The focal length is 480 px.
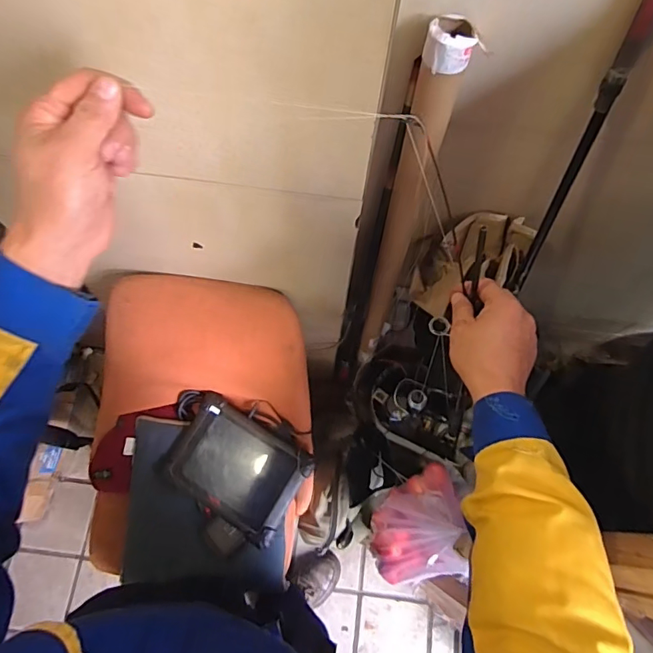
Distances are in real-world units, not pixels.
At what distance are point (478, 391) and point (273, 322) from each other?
55.1cm

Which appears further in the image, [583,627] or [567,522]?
[567,522]

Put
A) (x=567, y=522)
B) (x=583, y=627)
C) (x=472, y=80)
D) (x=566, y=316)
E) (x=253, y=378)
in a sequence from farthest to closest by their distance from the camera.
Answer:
(x=566, y=316) → (x=253, y=378) → (x=472, y=80) → (x=567, y=522) → (x=583, y=627)

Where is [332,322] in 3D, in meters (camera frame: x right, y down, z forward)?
(0.014, -0.008, 1.041)

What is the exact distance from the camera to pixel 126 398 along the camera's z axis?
1100mm

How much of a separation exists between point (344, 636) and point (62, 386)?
1168 mm

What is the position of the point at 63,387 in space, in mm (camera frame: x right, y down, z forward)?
(-855, 198, 1550)

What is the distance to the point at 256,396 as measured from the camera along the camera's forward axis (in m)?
1.097

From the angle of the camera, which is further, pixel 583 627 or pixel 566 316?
pixel 566 316

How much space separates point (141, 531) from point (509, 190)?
1029 millimetres

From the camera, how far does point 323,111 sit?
1.606ft

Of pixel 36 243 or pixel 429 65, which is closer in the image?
pixel 36 243

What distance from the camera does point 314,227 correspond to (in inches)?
28.11

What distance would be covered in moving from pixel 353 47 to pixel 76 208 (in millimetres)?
262

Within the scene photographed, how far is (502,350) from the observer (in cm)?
47.0

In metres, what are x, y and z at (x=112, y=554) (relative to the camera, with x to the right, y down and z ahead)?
(-0.488, 0.520, 1.089)

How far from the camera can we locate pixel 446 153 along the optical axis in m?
0.705

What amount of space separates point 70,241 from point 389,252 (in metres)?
0.618

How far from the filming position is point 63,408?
5.135ft

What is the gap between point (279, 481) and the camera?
1058mm

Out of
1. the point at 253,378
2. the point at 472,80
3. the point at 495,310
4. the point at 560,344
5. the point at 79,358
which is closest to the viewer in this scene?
the point at 495,310

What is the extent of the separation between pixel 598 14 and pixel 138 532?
47.35 inches

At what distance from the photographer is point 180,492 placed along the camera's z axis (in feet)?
3.546
